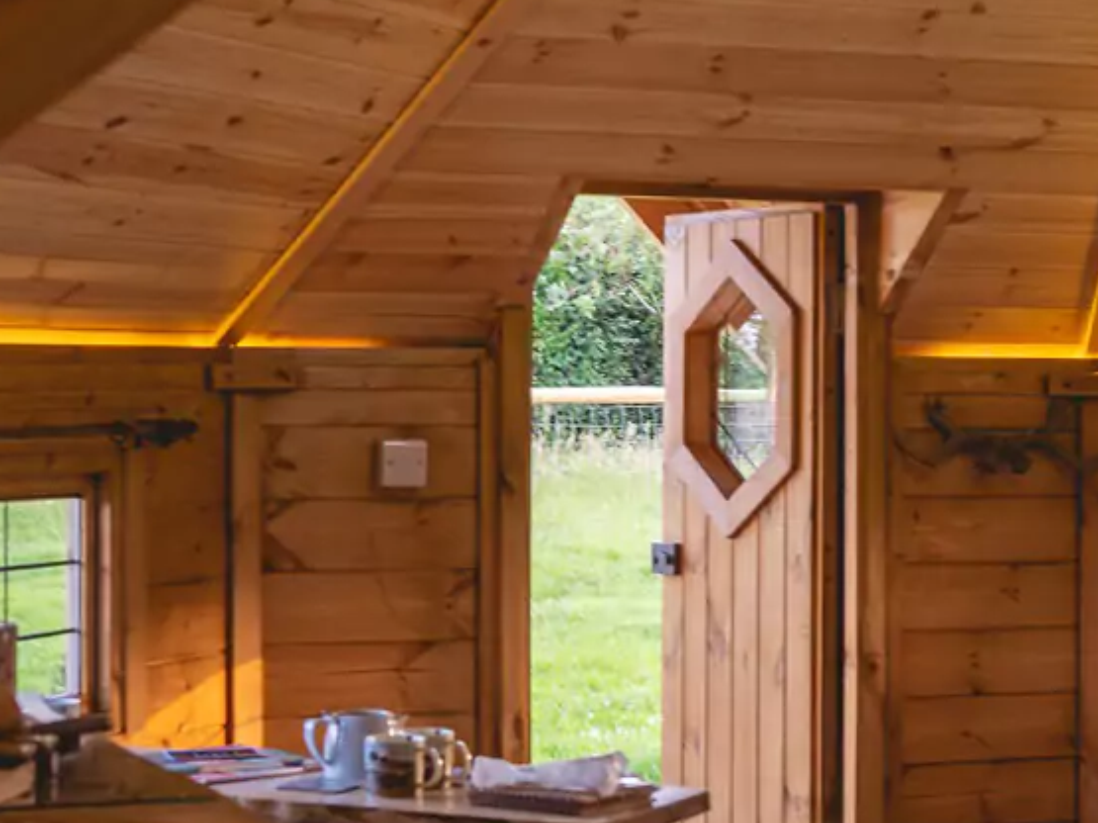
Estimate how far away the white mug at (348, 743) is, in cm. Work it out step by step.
Edge pixels: (303, 726), (397, 726)
Physical size ≈ 16.9 cm
Size in the image = 397 - 303 = 94 px
Focal length ≈ 2160 px
Distance from the camera = focal length * physical size / size in the image = 2160 * 16.9 / 94 = 388.3 cm
